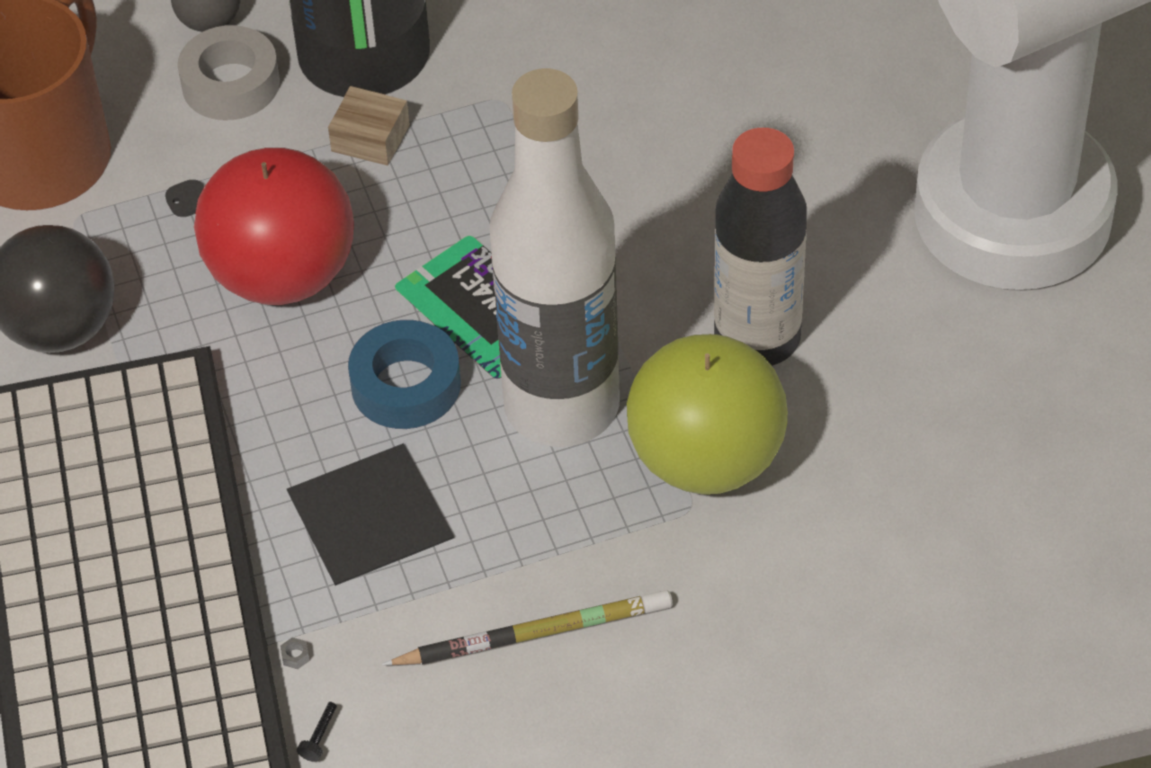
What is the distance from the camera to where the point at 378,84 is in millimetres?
1661

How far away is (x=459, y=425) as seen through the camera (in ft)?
5.002

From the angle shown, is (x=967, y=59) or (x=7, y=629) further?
(x=967, y=59)

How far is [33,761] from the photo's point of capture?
1.391m

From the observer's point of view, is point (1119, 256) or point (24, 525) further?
point (1119, 256)

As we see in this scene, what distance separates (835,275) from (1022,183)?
0.373 ft

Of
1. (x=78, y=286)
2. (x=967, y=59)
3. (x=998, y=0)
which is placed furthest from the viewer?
(x=967, y=59)

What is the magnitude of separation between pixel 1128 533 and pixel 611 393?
26.7cm

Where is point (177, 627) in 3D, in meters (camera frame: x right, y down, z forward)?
(-0.192, 0.118, 1.434)

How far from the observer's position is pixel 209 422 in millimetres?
1513

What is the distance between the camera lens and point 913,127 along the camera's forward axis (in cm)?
164.2

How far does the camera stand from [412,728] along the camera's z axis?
4.645 ft

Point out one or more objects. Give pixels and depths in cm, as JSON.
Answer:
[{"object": "block", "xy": [369, 126], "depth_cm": 162.7}, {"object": "bottle", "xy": [761, 247], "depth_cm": 146.6}]

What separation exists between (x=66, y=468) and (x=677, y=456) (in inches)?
12.22

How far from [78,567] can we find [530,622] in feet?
0.738

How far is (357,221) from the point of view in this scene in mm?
1611

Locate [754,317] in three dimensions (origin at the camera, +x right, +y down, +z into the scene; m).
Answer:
(0.091, -0.034, 1.510)

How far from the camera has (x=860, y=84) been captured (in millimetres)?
1663
